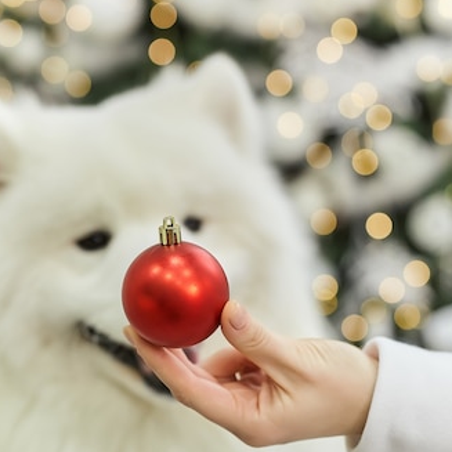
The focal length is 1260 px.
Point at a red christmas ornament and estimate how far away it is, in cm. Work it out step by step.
Pixel: (174, 290)
Opposite edges: (172, 217), (177, 346)
Span in pixels = √((177 − 172)² + (346 − 217)²) = 129 px
Physical span ≈ 7.4 cm
Distance from the camera = focal length × physical span / span in pixels = 1260 × 7.4 / 129 = 72.3 cm
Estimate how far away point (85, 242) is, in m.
0.98
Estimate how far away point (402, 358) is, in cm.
78.5
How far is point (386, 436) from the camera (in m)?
0.78
